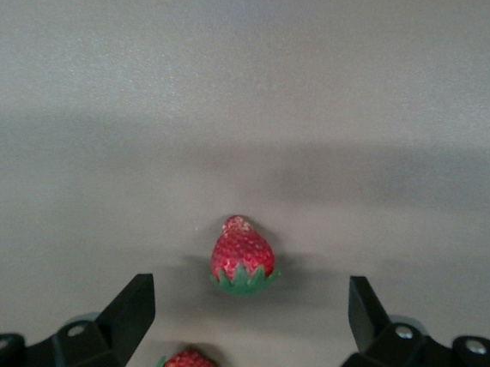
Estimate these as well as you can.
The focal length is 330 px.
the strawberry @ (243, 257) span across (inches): 1.2
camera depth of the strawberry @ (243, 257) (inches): 5.9
